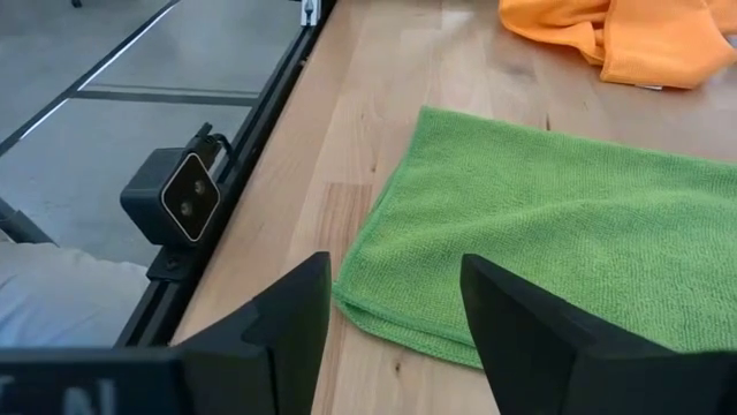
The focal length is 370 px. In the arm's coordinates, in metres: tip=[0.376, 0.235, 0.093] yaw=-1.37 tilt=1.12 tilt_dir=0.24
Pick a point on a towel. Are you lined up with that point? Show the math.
Towel: at (576, 243)
Going straight down, the gripper lands at: (410, 384)
Offset right in the picture ≈ 0.107 m
Offset up in the picture ≈ 0.078 m
Picture right, in the arm's axes = (cos(yaw), sin(yaw)) = (cos(-1.37), sin(-1.37)) = (0.199, -0.980)
Picture up, in the arm's axes = (-sin(yaw), cos(yaw)) = (0.980, 0.199)
Move = offset right * picture right + offset up * picture up = 0.107 * (0.199, -0.980) + 0.078 * (0.980, 0.199) = (0.098, -0.089) m
Target = tip + move = (0.376, 0.235) + (0.098, -0.089) = (0.474, 0.146) m
Distance to move = sqrt(0.098^2 + (-0.089)^2) = 0.132 m
Lined up (within 0.02 m)? 0.132 >= 0.02, so no
